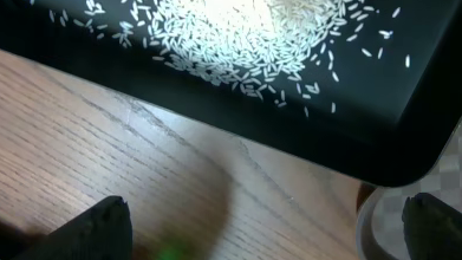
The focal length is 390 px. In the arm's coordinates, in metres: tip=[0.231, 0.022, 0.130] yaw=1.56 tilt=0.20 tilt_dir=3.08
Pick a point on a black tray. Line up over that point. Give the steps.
Black tray: pixel (377, 142)
Where the gripper would land: (260, 78)
Offset right in the image ≈ 0.072 m
Offset up in the image ≈ -0.040 m
Image right, in the arm's axes = (cos(yaw), sin(yaw)) = (cos(1.56), sin(1.56)) = (0.011, 1.000)
Image up, in the arm's axes = (-sin(yaw), cos(yaw)) = (-1.000, 0.011)
Move = offset right × image right + offset up × image up = 0.072 × (0.011, 1.000) + (-0.040) × (-1.000, 0.011) = (0.041, 0.072) m
Target = tip + move = (0.231, 0.022) + (0.041, 0.072) = (0.272, 0.094) m
Distance to move = √(0.041² + 0.072²) = 0.083 m
Lined up to begin with (within 0.02 m)? 0.083 ≥ 0.02, so no
